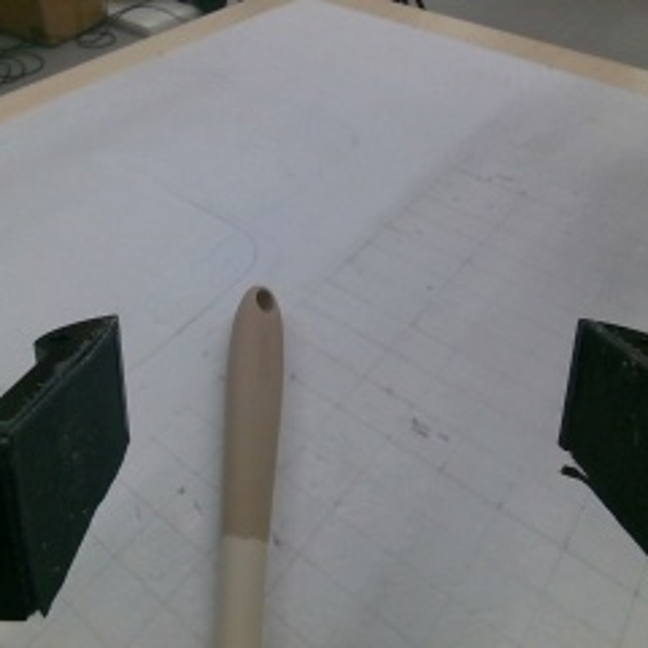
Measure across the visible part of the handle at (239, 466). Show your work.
Physical size ≈ 1.9 cm
Edges: (221, 466), (272, 468)
Size in pixels = √((272 - 221)² + (468 - 466)²) = 51 px
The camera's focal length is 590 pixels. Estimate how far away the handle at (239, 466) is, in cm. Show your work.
Depth = focal length × physical size / size in pixels = 590 × 1.9 / 51 = 22.0 cm
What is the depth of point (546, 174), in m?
0.369
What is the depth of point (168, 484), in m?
0.214
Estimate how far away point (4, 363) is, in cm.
25.1
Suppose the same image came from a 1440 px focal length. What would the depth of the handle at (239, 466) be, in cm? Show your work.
Depth = focal length × physical size / size in pixels = 1440 × 1.9 / 51 = 53.6 cm
